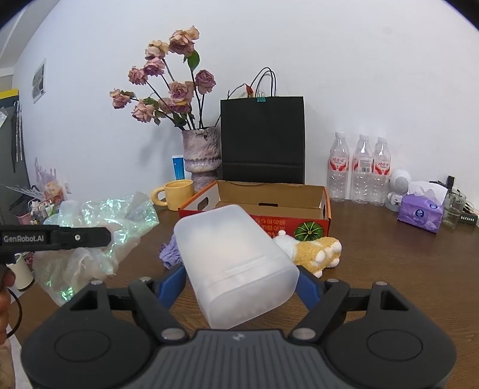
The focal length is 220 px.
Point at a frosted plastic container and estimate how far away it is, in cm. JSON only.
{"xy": [242, 276], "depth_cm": 11.3}
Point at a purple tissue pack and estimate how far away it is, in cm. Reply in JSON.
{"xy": [418, 211], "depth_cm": 46.8}
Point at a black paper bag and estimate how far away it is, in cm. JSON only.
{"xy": [262, 135], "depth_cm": 61.8}
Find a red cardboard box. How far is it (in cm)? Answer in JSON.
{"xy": [295, 208], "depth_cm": 63.9}
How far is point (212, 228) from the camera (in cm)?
14.8
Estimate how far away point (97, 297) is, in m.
0.071
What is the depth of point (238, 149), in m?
0.658
